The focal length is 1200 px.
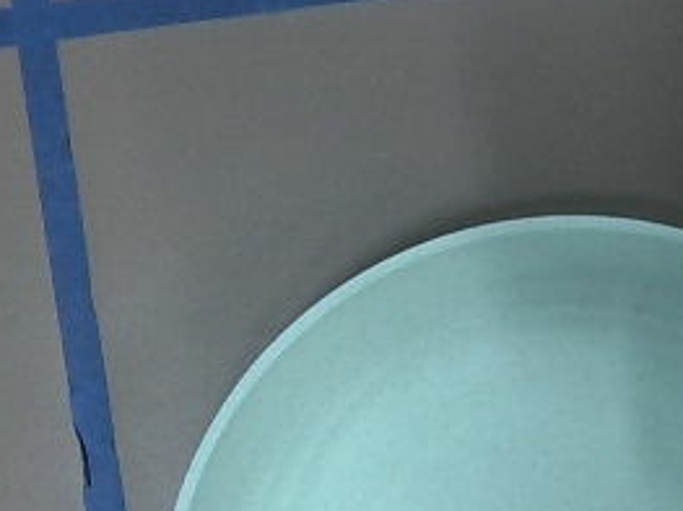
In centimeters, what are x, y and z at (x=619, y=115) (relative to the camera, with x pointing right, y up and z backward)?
(7.0, 3.6, -29.9)

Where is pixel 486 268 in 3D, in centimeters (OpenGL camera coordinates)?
(3.5, -0.3, -28.8)

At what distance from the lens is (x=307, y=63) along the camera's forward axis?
31.1 centimetres

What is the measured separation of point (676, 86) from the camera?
0.973 ft

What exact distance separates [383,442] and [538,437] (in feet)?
0.131

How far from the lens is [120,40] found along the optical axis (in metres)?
0.318

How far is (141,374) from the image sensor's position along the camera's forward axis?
320 millimetres

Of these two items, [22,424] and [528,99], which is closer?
[528,99]

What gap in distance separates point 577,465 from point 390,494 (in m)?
0.048

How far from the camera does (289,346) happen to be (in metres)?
0.287

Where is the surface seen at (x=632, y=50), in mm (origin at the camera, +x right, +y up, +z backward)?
(73, 52, -298)

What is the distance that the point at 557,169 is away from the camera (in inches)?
11.88

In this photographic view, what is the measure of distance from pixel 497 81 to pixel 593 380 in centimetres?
7.9

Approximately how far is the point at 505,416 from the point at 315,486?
5.2 cm

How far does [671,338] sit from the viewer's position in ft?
0.963

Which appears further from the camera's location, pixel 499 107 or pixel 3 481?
pixel 3 481

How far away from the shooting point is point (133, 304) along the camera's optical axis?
31.9cm

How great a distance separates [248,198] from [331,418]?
0.197ft

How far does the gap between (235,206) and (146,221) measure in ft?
0.075

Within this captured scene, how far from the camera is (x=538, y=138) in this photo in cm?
30.2
